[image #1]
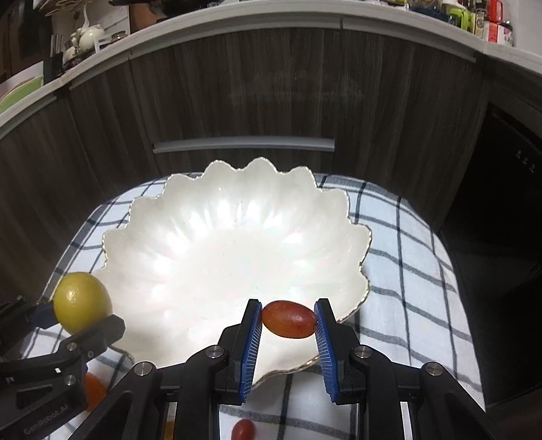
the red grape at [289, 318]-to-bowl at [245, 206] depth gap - 22 centimetres
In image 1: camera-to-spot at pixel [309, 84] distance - 53 centimetres
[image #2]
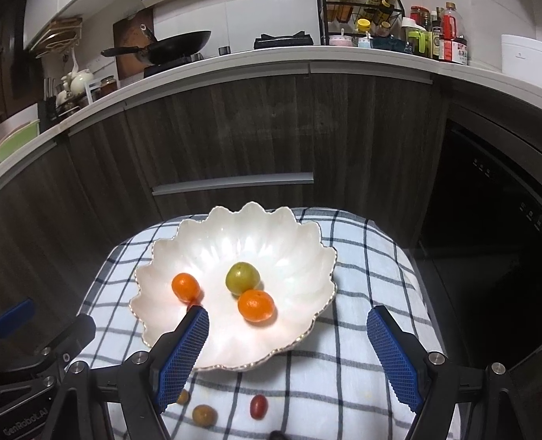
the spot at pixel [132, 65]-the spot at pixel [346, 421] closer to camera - the spot at pixel [346, 421]
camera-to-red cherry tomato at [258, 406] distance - 20 centimetres
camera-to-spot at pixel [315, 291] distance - 30 centimetres
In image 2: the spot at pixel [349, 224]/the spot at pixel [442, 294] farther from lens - the spot at pixel [442, 294]
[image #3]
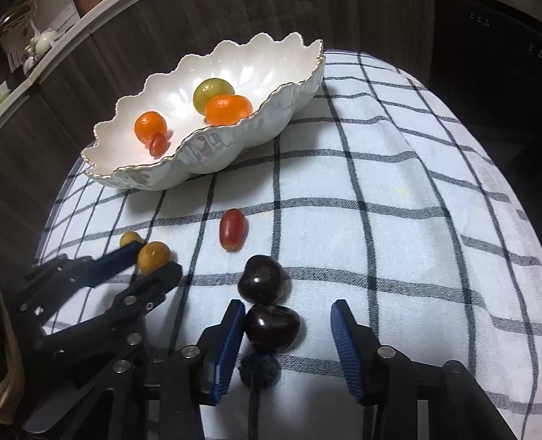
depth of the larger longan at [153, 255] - 15 centimetres
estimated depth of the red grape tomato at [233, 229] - 16 centimetres
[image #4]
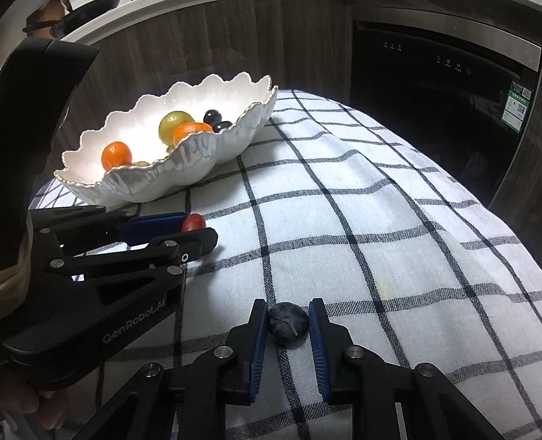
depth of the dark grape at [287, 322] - 11 centimetres
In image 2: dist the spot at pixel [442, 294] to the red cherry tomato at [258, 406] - 68 centimetres
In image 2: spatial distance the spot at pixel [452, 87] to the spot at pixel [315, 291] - 65 centimetres
